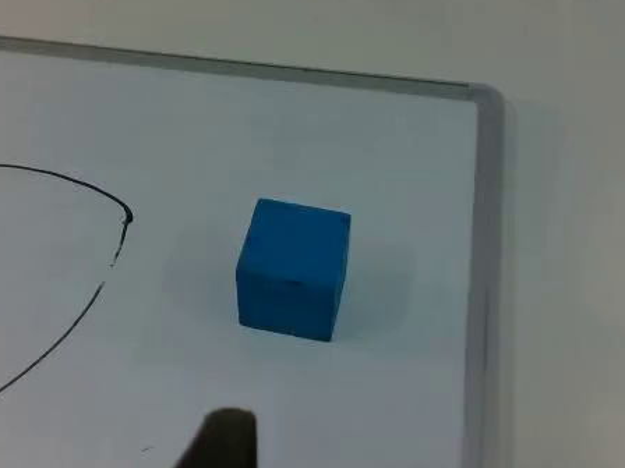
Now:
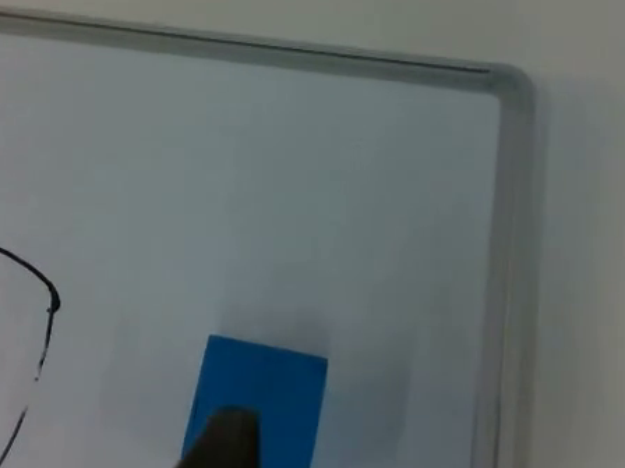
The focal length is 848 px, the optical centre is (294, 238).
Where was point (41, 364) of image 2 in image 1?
[116, 256]
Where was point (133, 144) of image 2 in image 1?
[192, 123]
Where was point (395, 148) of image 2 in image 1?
[397, 130]
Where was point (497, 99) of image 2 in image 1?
[475, 104]
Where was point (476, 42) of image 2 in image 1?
[456, 73]
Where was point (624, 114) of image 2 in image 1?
[572, 117]
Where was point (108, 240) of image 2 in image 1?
[171, 180]
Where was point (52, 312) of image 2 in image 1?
[126, 224]
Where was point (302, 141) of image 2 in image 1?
[324, 124]
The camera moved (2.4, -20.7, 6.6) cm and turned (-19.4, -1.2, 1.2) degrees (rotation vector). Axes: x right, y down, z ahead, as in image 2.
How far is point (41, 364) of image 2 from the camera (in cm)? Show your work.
In image 1: (116, 256)
Lens distortion: small
Corrected for the turn = (116, 256) rotated by (19.4, 1.2, -1.2) degrees = (123, -36)
Parallax in y = -36 - 364 = -400 px
Pixels from centre = -36 - 238 = -274 px
Depth = (focal length * move down - pixels from centre * move ahead) / parallax = (848 * (-20.7) - (-274) * 6.6) / (-400) = (-17553.6 - (-1808.4)) / (-400) = -15745.2 / (-400) = 39.4 cm
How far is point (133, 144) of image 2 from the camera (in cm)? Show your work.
In image 1: (192, 123)
Lens distortion: small
Corrected for the turn = (192, 123) rotated by (19.4, 1.2, -1.2) degrees = (194, -193)
Parallax in y = -193 - 144 = -337 px
Pixels from centre = -193 - 238 = -431 px
Depth = (focal length * move down - pixels from centre * move ahead) / parallax = (848 * (-20.7) - (-431) * 6.6) / (-337) = (-17553.6 - (-2844.6)) / (-337) = -14709 / (-337) = 43.6 cm
